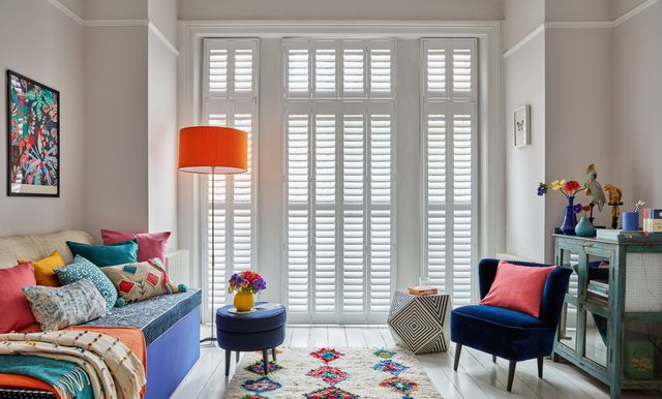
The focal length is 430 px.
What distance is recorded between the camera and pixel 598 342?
265cm

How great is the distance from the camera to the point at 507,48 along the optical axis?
394cm

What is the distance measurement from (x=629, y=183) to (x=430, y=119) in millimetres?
1670

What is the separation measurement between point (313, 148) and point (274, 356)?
1.90 metres

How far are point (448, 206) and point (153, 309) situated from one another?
2690 mm

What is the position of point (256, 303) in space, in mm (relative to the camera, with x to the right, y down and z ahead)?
(-535, 741, 3061)

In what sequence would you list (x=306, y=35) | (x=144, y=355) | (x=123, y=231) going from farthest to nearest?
(x=306, y=35) → (x=123, y=231) → (x=144, y=355)

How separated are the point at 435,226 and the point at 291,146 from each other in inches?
61.5

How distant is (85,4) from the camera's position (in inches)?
135

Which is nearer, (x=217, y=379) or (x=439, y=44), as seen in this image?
(x=217, y=379)

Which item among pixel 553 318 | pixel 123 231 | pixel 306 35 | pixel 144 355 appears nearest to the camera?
pixel 144 355

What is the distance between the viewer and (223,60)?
4070 mm

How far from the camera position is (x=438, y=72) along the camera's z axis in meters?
4.08

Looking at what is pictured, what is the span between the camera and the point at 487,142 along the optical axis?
13.1 feet

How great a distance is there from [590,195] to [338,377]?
7.43 feet

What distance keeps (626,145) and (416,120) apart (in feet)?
5.52

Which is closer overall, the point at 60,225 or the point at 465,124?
the point at 60,225

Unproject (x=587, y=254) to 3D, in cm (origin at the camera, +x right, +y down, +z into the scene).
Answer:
(166, 36, 279)

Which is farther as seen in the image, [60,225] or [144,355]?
[60,225]

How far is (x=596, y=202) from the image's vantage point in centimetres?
306

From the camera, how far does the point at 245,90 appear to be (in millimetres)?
4062

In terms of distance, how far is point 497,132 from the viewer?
13.1 ft

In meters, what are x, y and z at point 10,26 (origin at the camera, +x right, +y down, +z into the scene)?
(-1.97, -1.07, 2.64)
